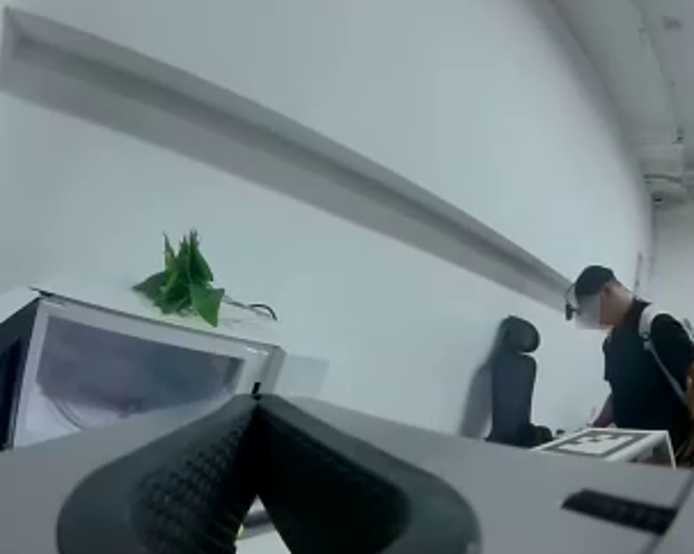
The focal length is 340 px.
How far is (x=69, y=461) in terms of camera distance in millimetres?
60

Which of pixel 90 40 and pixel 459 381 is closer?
pixel 90 40

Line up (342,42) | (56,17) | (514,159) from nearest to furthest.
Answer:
(56,17) < (342,42) < (514,159)

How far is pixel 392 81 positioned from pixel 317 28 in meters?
0.27

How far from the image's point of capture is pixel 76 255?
2.114 feet

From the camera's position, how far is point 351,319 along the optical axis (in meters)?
1.16

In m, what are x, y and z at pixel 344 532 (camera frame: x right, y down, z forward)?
(0.002, 0.064, 0.079)

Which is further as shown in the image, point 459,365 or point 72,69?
point 459,365

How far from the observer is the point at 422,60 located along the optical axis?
0.99 meters

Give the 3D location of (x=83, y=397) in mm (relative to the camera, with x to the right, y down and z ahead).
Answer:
(-411, 213, 448)

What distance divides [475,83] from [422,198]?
496 millimetres

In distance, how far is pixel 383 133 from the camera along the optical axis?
3.043 ft

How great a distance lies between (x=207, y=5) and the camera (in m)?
0.59

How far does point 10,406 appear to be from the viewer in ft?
0.88

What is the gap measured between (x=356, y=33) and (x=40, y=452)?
1.06 meters

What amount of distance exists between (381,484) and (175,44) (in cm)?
81.0

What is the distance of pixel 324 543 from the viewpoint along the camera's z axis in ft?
0.28

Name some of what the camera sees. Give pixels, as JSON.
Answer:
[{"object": "open microwave", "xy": [97, 369]}]
